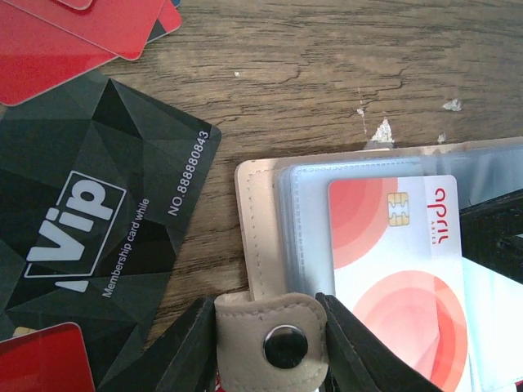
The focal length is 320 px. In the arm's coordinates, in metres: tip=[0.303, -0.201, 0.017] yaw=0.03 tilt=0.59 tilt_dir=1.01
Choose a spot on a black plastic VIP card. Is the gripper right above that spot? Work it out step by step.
Black plastic VIP card: pixel (104, 165)
Spot straight below the gripper: (266, 315)
Offset right in the image: about -0.046 m
Offset up in the image: about 0.044 m
Image right, in the arm's axes = (cos(yaw), sin(yaw)) = (cos(0.03), sin(0.03)) = (1.000, 0.030)
Image up, in the arm's axes = (-sin(yaw), cos(yaw)) = (-0.030, 1.000)
Move = offset right * image right + offset up * image up = -0.046 * (1.000, 0.030) + 0.044 * (-0.030, 1.000) = (-0.047, 0.043) m
Goal = tip + move = (0.303, -0.201) + (-0.047, 0.043) = (0.256, -0.158) m
Length of the move = sqrt((-0.047)^2 + 0.043^2) = 0.064 m
Lined up (within 0.02 m)? 0.064 >= 0.02, so no
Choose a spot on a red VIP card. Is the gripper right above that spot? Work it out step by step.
Red VIP card: pixel (46, 359)
Spot straight below the gripper: (266, 315)
Offset right in the image: about -0.058 m
Offset up in the image: about -0.006 m
Image right, in the arm's axes = (cos(yaw), sin(yaw)) = (cos(0.03), sin(0.03)) = (1.000, 0.030)
Image up, in the arm's axes = (-sin(yaw), cos(yaw)) = (-0.030, 1.000)
Move = offset right * image right + offset up * image up = -0.058 * (1.000, 0.030) + (-0.006) * (-0.030, 1.000) = (-0.058, -0.008) m
Goal = tip + move = (0.303, -0.201) + (-0.058, -0.008) = (0.245, -0.209) m
Length of the move = sqrt((-0.058)^2 + (-0.008)^2) = 0.059 m
Lined up (within 0.02 m)? 0.059 >= 0.02, so no
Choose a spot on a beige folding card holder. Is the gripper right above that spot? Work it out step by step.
Beige folding card holder: pixel (257, 175)
Spot straight below the gripper: (266, 315)
Offset right in the image: about -0.002 m
Offset up in the image: about 0.042 m
Image right, in the arm's axes = (cos(yaw), sin(yaw)) = (cos(0.03), sin(0.03)) = (1.000, 0.030)
Image up, in the arm's axes = (-sin(yaw), cos(yaw)) = (-0.030, 1.000)
Move = offset right * image right + offset up * image up = -0.002 * (1.000, 0.030) + 0.042 * (-0.030, 1.000) = (-0.003, 0.042) m
Goal = tip + move = (0.303, -0.201) + (-0.003, 0.042) = (0.300, -0.159) m
Length of the move = sqrt((-0.003)^2 + 0.042^2) = 0.042 m
Lined up (within 0.02 m)? 0.042 >= 0.02, so no
